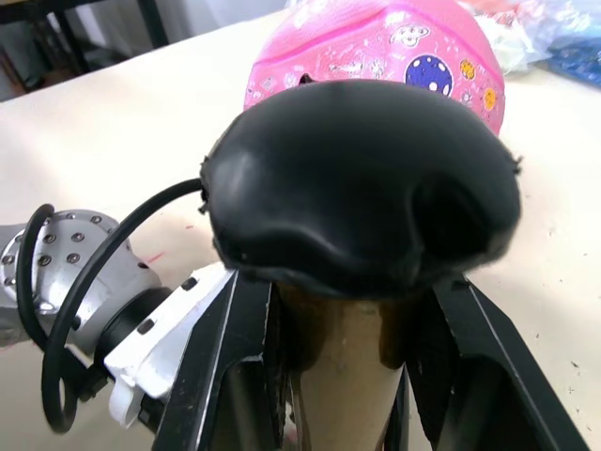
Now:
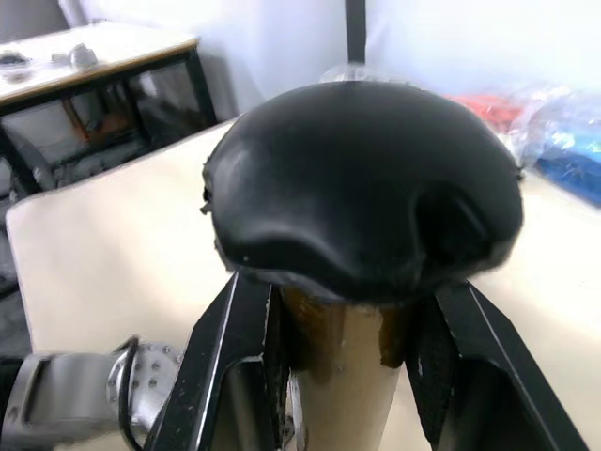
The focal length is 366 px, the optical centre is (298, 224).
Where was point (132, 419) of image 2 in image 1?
[41, 306]
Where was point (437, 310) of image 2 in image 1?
on the gripper
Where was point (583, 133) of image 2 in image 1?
out of view
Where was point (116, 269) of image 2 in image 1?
[48, 181]
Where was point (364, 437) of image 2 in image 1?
on the gripper
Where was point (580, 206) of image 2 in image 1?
[597, 92]
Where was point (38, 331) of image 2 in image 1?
out of view
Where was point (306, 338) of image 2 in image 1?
on the gripper
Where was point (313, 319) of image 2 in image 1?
on the gripper
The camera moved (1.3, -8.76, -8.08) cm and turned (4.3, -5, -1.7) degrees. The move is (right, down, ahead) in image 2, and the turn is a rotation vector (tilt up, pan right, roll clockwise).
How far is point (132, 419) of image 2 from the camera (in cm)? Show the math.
In image 1: (41, 306)
Lens distortion: small
Corrected for the turn = (41, 306) rotated by (-4.3, 5, 1.7) degrees = (79, 323)
Shift in y = 323 − 419 = -96 px
Pixels from centre = 323 − 224 = 99 px
Depth = (focal length × move down − pixels from centre × move ahead) / shift = (366 × (-8.76) − 99 × (-8.08)) / (-96) = (-3206.16 − (-799.92)) / (-96) = -2406.24 / (-96) = 25.1 cm
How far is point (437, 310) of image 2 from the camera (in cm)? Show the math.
In image 1: it moves with the camera, so can't triangulate
Depth ≈ 6.5 cm
